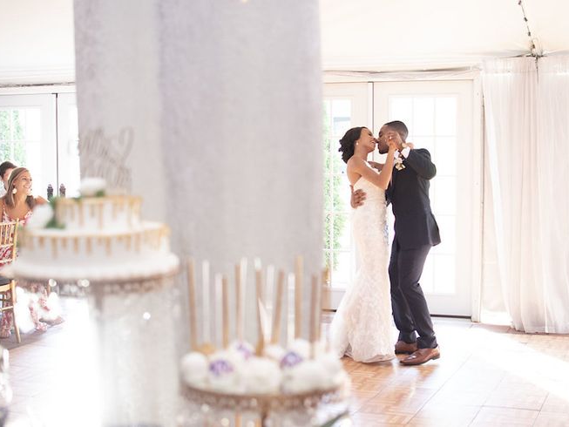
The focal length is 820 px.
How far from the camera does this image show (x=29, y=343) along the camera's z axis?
6467 millimetres

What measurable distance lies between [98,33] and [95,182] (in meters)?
0.68

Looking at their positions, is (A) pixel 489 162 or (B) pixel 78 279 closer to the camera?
(B) pixel 78 279

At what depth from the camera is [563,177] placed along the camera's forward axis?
6.90 metres

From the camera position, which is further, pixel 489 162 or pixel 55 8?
pixel 489 162

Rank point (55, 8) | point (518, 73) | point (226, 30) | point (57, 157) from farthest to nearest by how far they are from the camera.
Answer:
point (57, 157)
point (518, 73)
point (55, 8)
point (226, 30)

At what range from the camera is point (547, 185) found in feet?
22.6

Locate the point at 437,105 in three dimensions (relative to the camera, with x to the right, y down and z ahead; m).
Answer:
(1.40, -0.99, 7.43)

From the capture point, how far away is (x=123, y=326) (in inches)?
106

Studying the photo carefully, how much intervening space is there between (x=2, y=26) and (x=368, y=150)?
3.06m

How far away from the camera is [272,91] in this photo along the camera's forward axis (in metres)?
2.58

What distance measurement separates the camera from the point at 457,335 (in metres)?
6.73

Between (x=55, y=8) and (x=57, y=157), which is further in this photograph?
(x=57, y=157)

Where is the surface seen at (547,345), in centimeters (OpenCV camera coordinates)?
(208, 104, 640)

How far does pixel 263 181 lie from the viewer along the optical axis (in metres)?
2.59

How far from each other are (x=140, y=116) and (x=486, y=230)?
17.1 ft

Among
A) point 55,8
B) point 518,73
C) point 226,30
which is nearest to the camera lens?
point 226,30

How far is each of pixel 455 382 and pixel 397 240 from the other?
3.83 feet

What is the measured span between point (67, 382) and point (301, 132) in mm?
3366

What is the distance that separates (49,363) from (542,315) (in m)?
4.04

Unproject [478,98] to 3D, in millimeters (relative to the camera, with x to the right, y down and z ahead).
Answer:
(1735, -1031, 7254)

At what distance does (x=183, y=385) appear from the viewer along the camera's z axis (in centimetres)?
200

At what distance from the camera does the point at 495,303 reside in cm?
735
